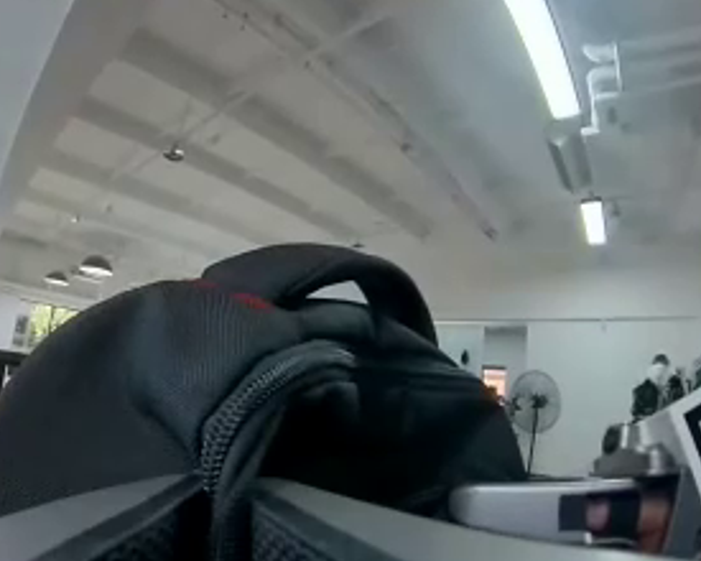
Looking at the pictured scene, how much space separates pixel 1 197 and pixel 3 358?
66.22 inches

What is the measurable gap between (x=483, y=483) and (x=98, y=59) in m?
1.572

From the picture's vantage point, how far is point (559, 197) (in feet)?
16.578

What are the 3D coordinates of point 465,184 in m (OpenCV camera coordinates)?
(1.385, -1.115, 4.770)

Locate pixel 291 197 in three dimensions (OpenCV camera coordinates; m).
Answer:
(-0.909, -1.360, 6.269)

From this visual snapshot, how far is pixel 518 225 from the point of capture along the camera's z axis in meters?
6.207

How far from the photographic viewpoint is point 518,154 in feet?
13.921

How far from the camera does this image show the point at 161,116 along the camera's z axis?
3952 millimetres

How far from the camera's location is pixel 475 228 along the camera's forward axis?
648.2 cm

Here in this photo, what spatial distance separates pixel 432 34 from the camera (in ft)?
8.905

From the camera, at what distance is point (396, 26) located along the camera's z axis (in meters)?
2.654

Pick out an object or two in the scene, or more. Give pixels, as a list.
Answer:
- strap [238, 531]

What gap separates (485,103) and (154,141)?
3719mm

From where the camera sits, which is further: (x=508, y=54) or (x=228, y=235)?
(x=228, y=235)

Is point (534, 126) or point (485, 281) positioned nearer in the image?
point (534, 126)

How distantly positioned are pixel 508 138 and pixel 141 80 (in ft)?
12.330

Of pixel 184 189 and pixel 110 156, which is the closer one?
pixel 110 156

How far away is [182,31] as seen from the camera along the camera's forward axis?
266.7 cm
